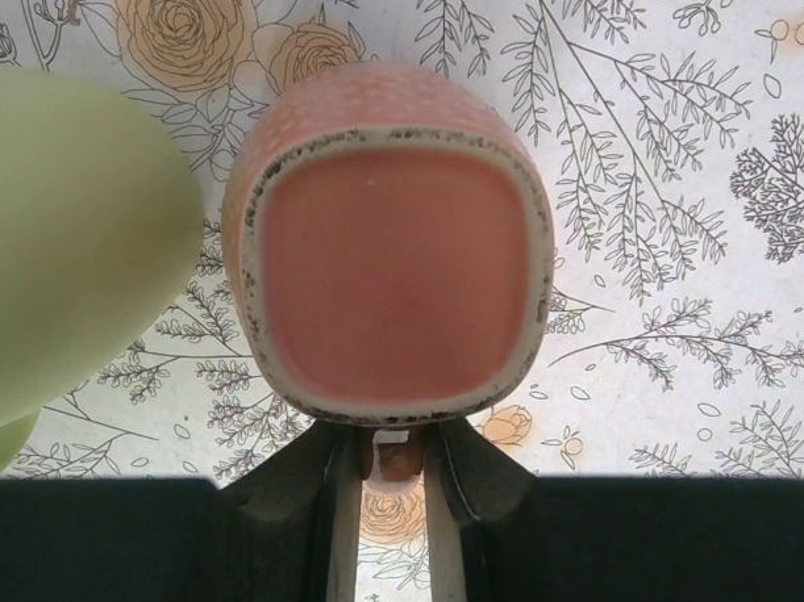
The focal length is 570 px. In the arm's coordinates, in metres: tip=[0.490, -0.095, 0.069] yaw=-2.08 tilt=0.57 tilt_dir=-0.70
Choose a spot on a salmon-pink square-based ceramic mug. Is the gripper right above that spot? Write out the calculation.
Salmon-pink square-based ceramic mug: at (388, 231)
Where the gripper would land: (397, 388)
Error right in the image ≈ -0.006 m
Error up in the image ≈ 0.050 m
Image right, in the arm's axes = (cos(yaw), sin(yaw)) = (cos(-2.08), sin(-2.08)) = (-0.487, -0.873)
Image up, in the arm's axes = (-sin(yaw), cos(yaw)) = (0.873, -0.487)
Move = error right × image right + error up × image up = -0.006 × (-0.487, -0.873) + 0.050 × (0.873, -0.487) = (0.047, -0.019) m
Goal = tip + move = (0.490, -0.095) + (0.047, -0.019) = (0.537, -0.114) m
Length of the move = √(0.047² + (-0.019)²) = 0.051 m
Lined up (within 0.02 m)? 0.051 ≥ 0.02, so no
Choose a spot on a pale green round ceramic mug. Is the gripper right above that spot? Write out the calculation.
Pale green round ceramic mug: at (24, 193)
Where the gripper would land: (397, 388)
Error right in the image ≈ -0.069 m
Error up in the image ≈ 0.054 m
Image right, in the arm's axes = (cos(yaw), sin(yaw)) = (cos(-2.08), sin(-2.08)) = (-0.487, -0.873)
Image up, in the arm's axes = (-sin(yaw), cos(yaw)) = (0.873, -0.487)
Move = error right × image right + error up × image up = -0.069 × (-0.487, -0.873) + 0.054 × (0.873, -0.487) = (0.081, 0.034) m
Goal = tip + move = (0.490, -0.095) + (0.081, 0.034) = (0.571, -0.061) m
Length of the move = √(0.081² + 0.034²) = 0.088 m
Lined up (within 0.02 m)? 0.088 ≥ 0.02, so no
